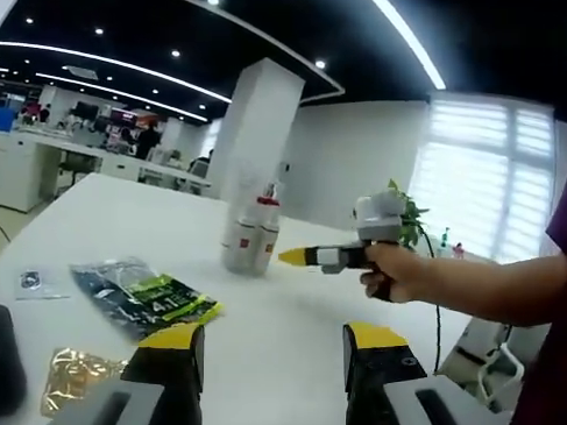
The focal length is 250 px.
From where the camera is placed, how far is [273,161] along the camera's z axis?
3120 mm

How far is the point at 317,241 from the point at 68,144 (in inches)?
100.56

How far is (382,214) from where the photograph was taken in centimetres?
32.0

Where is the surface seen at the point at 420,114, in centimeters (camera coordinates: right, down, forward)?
(163.4, -114.4, 242.6)

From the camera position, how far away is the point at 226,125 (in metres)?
3.121

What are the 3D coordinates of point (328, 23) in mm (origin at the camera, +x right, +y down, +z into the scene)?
(507, -1970, 2003)

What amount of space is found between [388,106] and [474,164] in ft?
4.504

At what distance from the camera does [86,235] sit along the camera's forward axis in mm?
286

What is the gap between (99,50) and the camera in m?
2.918

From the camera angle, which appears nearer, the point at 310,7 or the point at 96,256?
the point at 96,256

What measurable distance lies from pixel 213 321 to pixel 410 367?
0.207m

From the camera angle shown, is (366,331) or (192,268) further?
(192,268)

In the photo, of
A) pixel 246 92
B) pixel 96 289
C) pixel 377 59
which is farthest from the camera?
pixel 246 92

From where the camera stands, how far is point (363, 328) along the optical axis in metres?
0.104

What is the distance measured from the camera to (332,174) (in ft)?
10.718

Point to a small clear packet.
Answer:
[35, 284]

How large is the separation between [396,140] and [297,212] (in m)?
1.729

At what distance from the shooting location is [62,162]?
2084 mm
